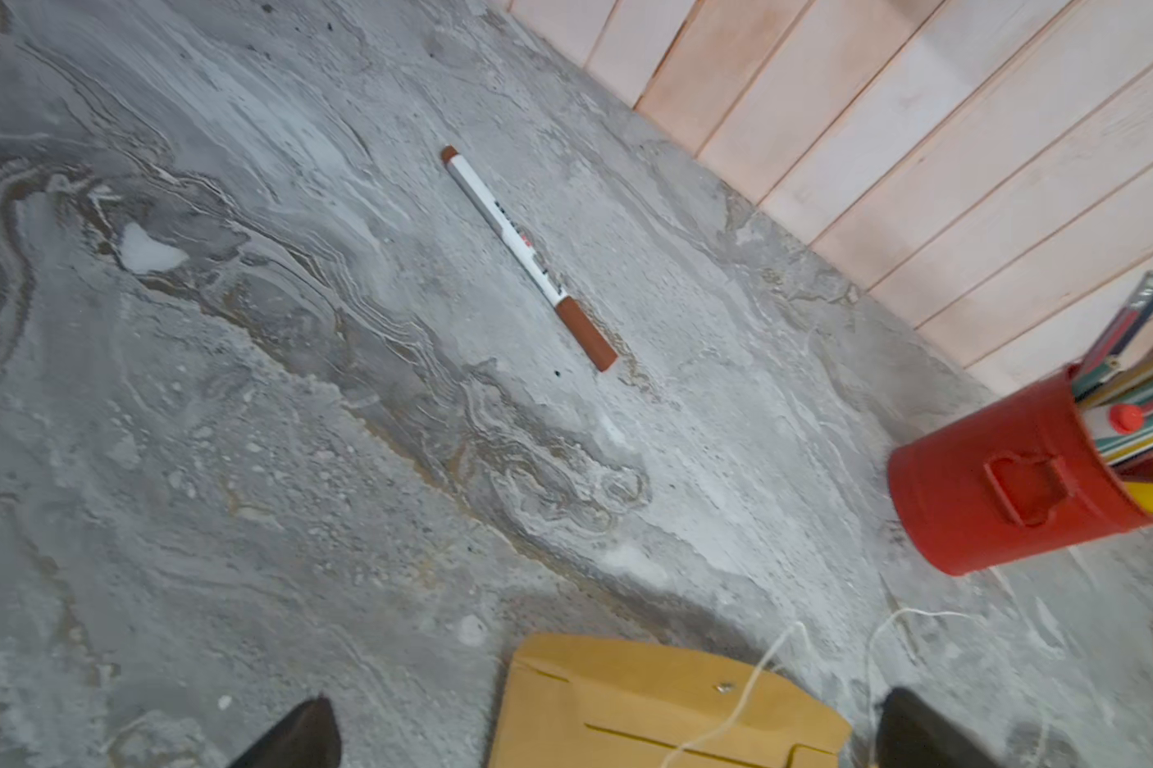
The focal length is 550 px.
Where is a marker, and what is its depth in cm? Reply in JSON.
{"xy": [512, 234], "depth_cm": 29.2}
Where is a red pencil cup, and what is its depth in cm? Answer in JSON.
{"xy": [1004, 487], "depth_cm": 32.0}
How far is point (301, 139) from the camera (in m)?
0.260
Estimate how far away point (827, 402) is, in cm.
38.6
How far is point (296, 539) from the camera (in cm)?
19.0
